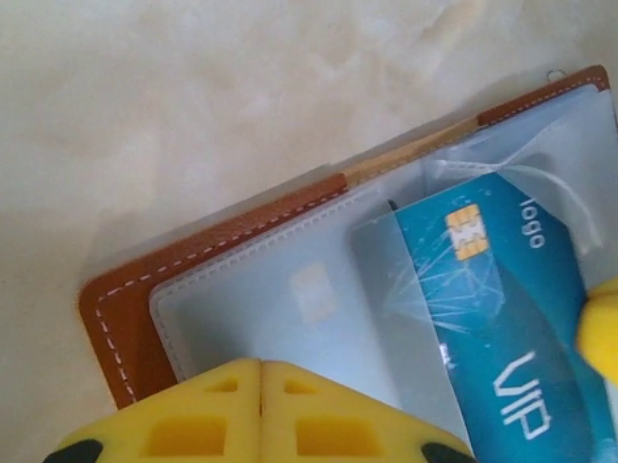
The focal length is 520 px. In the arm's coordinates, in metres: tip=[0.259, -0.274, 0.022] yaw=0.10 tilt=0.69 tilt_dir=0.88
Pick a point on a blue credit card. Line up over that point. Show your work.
Blue credit card: at (494, 257)
Going straight down, the gripper lands at: (237, 373)
Offset right in the picture ≈ 0.056 m
Offset up in the picture ≈ 0.023 m
Picture right, in the arm's axes = (cos(yaw), sin(yaw)) = (cos(0.10), sin(0.10)) = (0.995, 0.100)
Picture up, in the arm's axes = (-sin(yaw), cos(yaw)) = (-0.100, 0.995)
Move = offset right · picture right + offset up · picture up = 0.056 · (0.995, 0.100) + 0.023 · (-0.100, 0.995) = (0.053, 0.028) m
Goal = tip + move = (0.259, -0.274) + (0.053, 0.028) = (0.312, -0.246) m
Distance to move = √(0.053² + 0.028²) = 0.060 m
Already lined up (within 0.02 m)? 0.060 ≥ 0.02, so no
